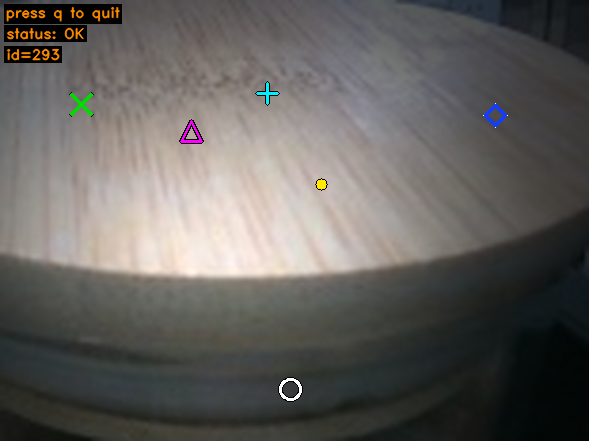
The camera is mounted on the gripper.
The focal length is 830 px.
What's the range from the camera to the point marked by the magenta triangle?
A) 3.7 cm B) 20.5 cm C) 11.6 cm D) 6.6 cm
D
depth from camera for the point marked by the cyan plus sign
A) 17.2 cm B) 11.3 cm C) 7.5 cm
C
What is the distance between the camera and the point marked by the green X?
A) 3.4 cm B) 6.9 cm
B
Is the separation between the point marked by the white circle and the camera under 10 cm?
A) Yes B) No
A
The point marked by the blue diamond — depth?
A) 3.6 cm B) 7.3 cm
B
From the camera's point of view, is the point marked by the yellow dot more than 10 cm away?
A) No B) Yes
A
